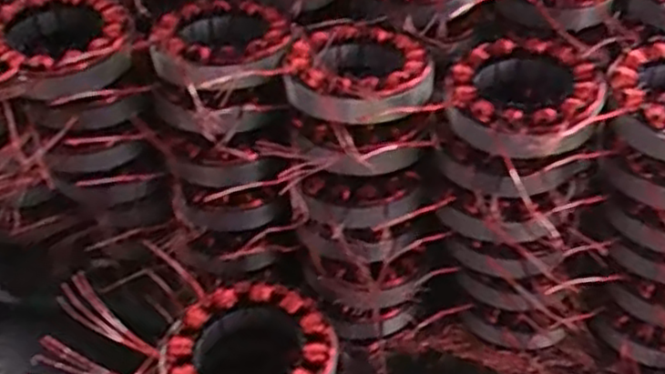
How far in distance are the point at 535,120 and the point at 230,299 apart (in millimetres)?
194

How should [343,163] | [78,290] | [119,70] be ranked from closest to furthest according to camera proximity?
[78,290] < [343,163] < [119,70]

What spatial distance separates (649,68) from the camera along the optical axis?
39.7 centimetres

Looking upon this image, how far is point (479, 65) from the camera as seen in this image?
40.6 cm

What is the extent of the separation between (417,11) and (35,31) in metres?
0.247

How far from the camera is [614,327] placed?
0.459m

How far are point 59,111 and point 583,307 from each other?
13.98 inches

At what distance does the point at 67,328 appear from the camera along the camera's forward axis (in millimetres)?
500

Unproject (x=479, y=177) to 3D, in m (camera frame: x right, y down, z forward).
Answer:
(0.080, -0.005, 0.384)

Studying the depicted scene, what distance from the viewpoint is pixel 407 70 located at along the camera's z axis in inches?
15.82

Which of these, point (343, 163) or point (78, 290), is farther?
point (343, 163)

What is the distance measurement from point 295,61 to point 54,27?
0.173 m

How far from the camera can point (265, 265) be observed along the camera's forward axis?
0.498m

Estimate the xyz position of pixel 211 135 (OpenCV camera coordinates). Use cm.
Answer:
(-6.7, -3.0, 41.1)

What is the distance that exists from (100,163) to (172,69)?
0.091m

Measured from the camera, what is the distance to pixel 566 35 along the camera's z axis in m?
0.459

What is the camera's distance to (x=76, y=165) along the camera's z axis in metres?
0.474

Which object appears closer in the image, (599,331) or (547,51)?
(547,51)

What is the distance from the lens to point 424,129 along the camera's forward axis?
0.425 m

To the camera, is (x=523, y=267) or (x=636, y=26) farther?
(x=636, y=26)

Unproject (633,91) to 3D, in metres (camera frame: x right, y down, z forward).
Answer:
(0.163, -0.052, 0.372)

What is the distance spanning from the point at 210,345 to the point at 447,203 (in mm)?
157

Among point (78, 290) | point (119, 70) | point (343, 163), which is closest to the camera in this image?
point (78, 290)
